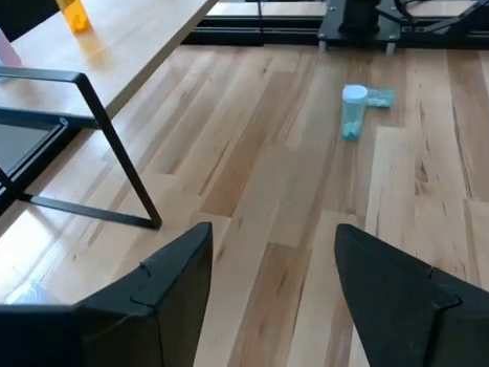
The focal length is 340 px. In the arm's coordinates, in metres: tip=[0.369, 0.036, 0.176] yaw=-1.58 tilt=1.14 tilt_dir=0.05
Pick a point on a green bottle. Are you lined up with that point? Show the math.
Green bottle: pixel (354, 107)
Going straight down, the gripper lands: below the picture
Offset right in the picture ~ 0.090 m
Offset up in the picture ~ 0.264 m
Picture right, in the arm's axes = (cos(yaw), sin(yaw)) = (cos(-1.58), sin(-1.58)) = (-0.009, -1.000)
Picture up, in the arm's axes = (-sin(yaw), cos(yaw)) = (1.000, -0.009)
Move = offset right * picture right + offset up * picture up = 0.090 * (-0.009, -1.000) + 0.264 * (1.000, -0.009) = (0.263, -0.092) m
Goal = tip + move = (0.369, 0.036) + (0.263, -0.092) = (0.632, -0.056) m
Distance to move = sqrt(0.263**2 + (-0.092)**2) = 0.279 m
Lined up (within 0.02 m)? 0.279 >= 0.02, so no
